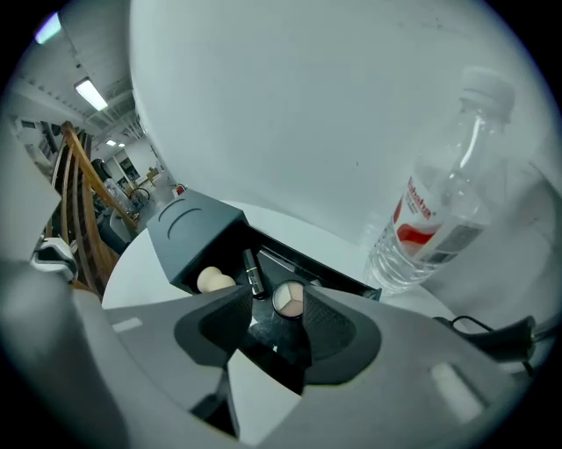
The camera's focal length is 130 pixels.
[request] Along the viewing direction, how far away is the surface at (193,169)? [cm] Number only.
[reply] 62.3
[request] How far back from the surface at (320,253) is the surface at (232,200) along the optical axis? [cm] Number only.
[reply] 25.2
[request] Does the surface at (219,203) or the black lipstick at (254,272) sit farther from the camera?
[reply] surface at (219,203)
[request] For this image, is the beige sponge at (214,281) less than 34 centimetres away from the camera? True or false?
[reply] True.
[request] What's the z-distance of the surface at (316,164) from the camera? [cm] Number only.
[reply] 15.7
[request] Give me the depth of the surface at (234,197). [cm] Number only.
[reply] 44.5
[request] how far away is the surface at (154,231) from the camera in this shot
[cm] Number only.
[reply] 22.8
